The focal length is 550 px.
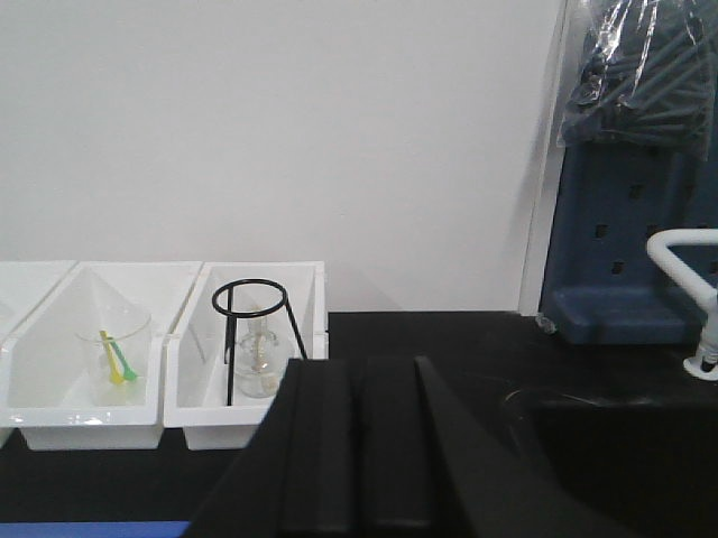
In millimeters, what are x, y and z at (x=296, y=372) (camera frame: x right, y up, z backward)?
(-13, -23, -109)

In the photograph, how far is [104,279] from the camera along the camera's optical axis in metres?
0.71

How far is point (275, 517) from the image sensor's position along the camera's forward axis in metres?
0.07

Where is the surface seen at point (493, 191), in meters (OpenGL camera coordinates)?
(0.177, 0.085, -0.759)

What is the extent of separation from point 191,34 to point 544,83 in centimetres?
43.5

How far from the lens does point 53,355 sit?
2.017ft

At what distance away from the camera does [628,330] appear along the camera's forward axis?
2.375 feet

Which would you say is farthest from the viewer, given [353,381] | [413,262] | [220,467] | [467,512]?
[413,262]

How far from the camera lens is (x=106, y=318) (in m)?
0.71

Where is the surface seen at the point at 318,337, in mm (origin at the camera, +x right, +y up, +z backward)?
(-45, -86, -562)

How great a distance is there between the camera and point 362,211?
30.04 inches

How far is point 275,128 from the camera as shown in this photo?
0.71 m

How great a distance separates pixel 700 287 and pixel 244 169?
532 mm

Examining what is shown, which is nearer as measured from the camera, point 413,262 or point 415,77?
point 415,77

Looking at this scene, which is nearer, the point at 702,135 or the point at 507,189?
the point at 702,135

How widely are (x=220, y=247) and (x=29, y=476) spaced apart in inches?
13.76

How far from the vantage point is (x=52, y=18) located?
64.9 centimetres

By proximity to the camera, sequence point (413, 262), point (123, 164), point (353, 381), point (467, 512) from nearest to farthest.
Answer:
1. point (467, 512)
2. point (353, 381)
3. point (123, 164)
4. point (413, 262)

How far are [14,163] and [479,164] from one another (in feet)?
1.98

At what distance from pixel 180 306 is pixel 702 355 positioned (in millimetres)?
629

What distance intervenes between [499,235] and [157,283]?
46.7 cm

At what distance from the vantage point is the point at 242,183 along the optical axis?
74.0cm

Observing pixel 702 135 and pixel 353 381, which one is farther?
pixel 702 135
